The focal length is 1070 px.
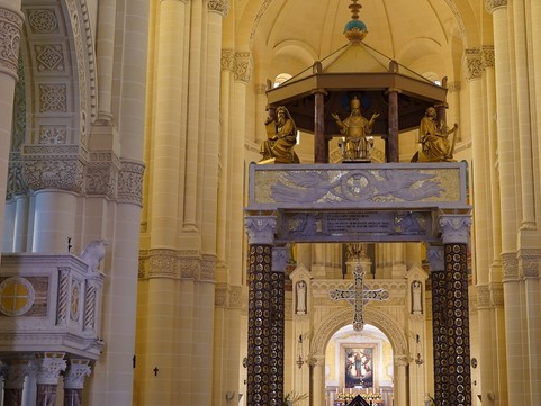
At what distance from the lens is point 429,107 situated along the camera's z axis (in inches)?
981

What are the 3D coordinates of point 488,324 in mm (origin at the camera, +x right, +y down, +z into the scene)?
(5741, 3185, 28015)

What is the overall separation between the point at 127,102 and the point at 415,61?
2495 cm

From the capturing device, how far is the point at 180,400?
71.2ft

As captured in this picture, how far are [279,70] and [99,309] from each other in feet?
82.8

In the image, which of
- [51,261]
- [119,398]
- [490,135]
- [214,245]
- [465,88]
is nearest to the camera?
[51,261]

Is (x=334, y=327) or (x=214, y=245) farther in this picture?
(x=334, y=327)

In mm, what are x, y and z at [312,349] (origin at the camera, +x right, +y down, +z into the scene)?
(1641, 5692, 41975)

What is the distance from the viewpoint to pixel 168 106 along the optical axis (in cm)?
2310

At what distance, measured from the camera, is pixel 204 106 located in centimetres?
2545

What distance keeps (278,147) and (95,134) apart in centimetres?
907

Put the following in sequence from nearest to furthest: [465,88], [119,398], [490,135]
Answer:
[119,398] → [490,135] → [465,88]

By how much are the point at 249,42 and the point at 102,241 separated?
19.1m

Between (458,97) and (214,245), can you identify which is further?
(458,97)

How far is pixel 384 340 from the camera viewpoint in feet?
141

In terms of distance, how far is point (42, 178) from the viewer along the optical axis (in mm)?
14788

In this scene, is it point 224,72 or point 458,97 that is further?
point 458,97

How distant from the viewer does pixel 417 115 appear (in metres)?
25.7

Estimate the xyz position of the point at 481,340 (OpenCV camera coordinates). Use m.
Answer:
(5.54, 3.58, 27.94)

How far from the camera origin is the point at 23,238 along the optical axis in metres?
15.0

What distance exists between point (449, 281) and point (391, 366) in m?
21.5

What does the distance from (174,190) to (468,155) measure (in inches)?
711

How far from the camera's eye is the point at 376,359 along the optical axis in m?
42.8
